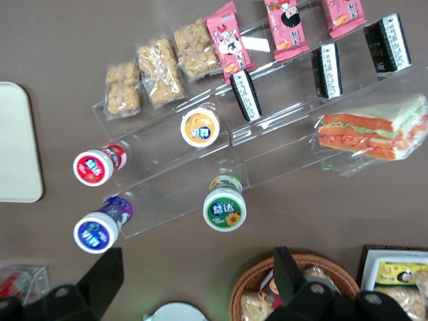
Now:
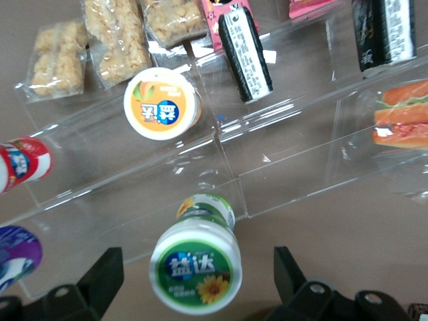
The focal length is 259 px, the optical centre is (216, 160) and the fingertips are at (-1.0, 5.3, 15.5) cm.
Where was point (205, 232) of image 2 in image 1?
[228, 193]
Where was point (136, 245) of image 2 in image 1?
[186, 205]
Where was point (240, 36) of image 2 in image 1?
[242, 86]
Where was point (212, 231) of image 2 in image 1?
[232, 192]
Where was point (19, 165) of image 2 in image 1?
[116, 162]
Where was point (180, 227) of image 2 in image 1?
[216, 191]
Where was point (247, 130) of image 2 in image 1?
[248, 138]
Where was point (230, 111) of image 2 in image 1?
[236, 118]
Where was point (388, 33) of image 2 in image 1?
[326, 82]
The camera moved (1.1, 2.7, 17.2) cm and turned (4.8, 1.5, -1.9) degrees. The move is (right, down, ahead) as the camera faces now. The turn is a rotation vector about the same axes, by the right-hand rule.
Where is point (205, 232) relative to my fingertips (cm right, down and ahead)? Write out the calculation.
Same point in image 1: (228, 193)
Lens distortion: small, but the shift is too small to rely on once the turn is undone
Depth ~ 14.9 cm
Right of the camera = (x - centre x) * depth / focal length = (205 - 216) * 14.9 / 259 = -0.6 cm
Down from the camera = (y - centre y) * depth / focal length = (232 - 160) * 14.9 / 259 = 4.1 cm
Offset = (right, down, depth) - fingertips = (-0.6, 4.1, 14.9) - (-1.0, 5.3, 15.5) = (0.4, -1.2, -0.6) cm
Would the fingertips close on that exact spot? maybe
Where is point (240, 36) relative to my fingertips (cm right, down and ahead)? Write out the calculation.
Same point in image 1: (242, 86)
Lens distortion: small
Corrected for the turn = (242, 86) rotated by (-4.8, -1.5, 1.9) degrees = (237, 110)
Disparity in y = 110 - 36 = 74 px
Pixels from centre = 110 - 160 = -50 px
Depth = (focal length * move down - pixels from centre * move ahead) / disparity = (259 * 2.7 - (-50) * 17.2) / 74 = (699.3 - (-860)) / 74 = 1559.3 / 74 = 21.1 cm
Right of the camera ~ 1.9 cm
Down from the camera ~ -10.3 cm
Offset = (right, down, depth) - fingertips = (1.9, -10.3, 21.1) - (-1.0, 5.3, 15.5) = (2.9, -15.6, 5.6) cm
Would the fingertips close on that exact spot? no
